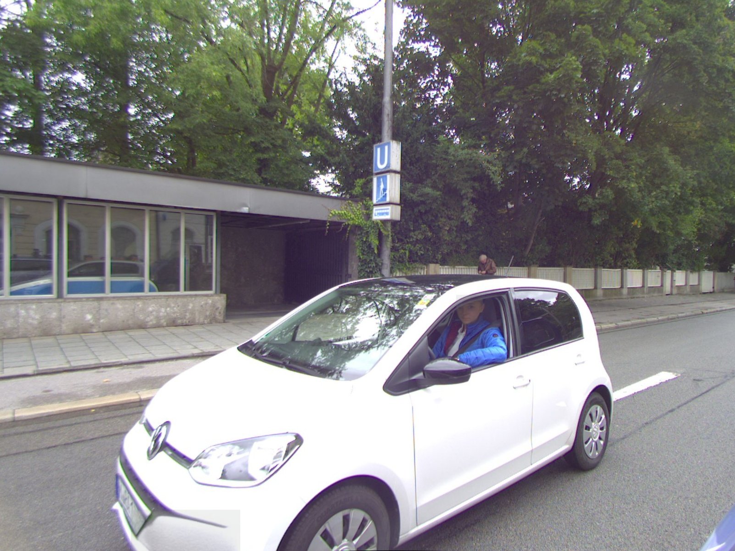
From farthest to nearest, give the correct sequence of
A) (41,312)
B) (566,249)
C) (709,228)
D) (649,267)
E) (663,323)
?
(709,228) > (649,267) > (566,249) > (663,323) > (41,312)

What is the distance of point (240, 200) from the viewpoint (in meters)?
9.99

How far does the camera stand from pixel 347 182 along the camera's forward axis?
42.7ft

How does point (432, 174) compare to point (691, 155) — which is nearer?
point (432, 174)

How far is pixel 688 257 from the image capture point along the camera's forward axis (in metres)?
28.0

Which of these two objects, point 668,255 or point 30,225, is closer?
point 30,225

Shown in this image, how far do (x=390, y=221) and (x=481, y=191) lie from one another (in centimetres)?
396

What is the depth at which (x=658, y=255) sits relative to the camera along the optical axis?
25.8 metres

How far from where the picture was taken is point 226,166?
13.2 meters

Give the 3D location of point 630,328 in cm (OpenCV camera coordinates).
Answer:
(732, 141, 1233)

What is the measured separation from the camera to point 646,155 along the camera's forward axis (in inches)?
551

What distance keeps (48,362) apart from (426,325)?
5563 millimetres

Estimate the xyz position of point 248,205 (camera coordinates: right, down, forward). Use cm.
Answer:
(-258, -147, 1010)

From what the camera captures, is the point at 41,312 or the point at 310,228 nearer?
the point at 41,312

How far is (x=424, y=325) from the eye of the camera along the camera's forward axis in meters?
4.33

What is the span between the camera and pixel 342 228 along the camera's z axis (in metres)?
11.7

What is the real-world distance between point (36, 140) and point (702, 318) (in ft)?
66.5

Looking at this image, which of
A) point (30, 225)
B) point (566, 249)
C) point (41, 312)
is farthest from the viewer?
point (566, 249)

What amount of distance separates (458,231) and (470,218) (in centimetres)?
54

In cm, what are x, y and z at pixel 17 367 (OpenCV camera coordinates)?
(-464, 118, 634)

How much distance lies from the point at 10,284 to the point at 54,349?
308 cm

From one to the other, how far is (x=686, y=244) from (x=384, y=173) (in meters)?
26.7

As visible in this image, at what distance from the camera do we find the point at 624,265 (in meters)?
22.4
